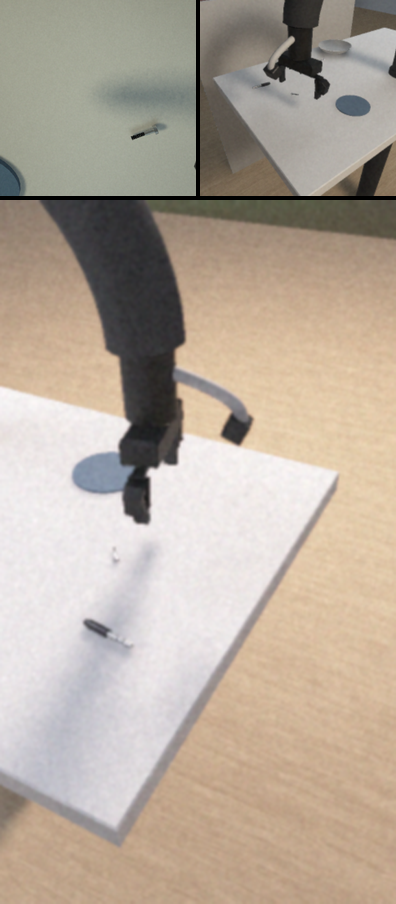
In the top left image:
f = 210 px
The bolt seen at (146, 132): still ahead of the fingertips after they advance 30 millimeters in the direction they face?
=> yes
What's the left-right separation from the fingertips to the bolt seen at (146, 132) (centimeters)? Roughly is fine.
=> Estimate: 5 centimeters right.
